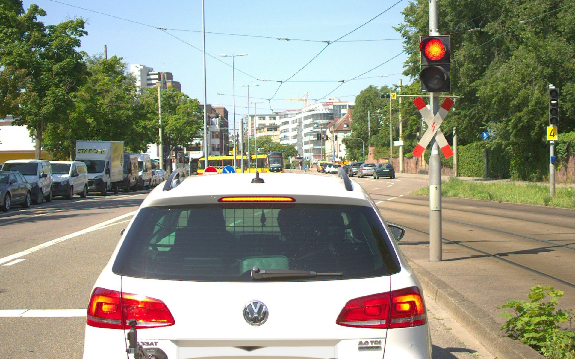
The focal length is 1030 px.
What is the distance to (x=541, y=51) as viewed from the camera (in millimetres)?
53284

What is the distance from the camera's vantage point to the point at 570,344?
292 inches

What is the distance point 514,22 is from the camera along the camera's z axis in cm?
5685

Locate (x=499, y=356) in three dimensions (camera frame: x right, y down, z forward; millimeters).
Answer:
(1667, 1403, 8018)

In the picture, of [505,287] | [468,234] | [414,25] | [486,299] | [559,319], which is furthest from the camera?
[414,25]

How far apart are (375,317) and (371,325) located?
0.35 metres

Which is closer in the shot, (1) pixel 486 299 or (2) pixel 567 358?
(2) pixel 567 358

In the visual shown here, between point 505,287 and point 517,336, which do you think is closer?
point 517,336

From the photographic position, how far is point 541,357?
7227 millimetres

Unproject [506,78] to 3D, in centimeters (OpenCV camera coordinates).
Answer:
(1127, -494, 5227)

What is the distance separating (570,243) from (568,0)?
39.7 meters

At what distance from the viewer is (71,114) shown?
182 feet

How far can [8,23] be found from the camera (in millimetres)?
33075

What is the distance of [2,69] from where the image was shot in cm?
4652

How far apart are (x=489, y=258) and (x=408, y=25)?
4973 centimetres

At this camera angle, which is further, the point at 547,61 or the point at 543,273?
the point at 547,61

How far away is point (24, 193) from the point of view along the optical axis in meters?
38.7

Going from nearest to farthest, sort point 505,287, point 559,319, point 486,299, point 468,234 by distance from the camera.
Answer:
point 559,319
point 486,299
point 505,287
point 468,234

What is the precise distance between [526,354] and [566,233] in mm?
11968

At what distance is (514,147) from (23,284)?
47129mm

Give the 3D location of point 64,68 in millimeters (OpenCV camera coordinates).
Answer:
(-11835, -5703, 54824)

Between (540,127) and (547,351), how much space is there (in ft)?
153

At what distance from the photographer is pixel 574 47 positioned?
50.5 metres
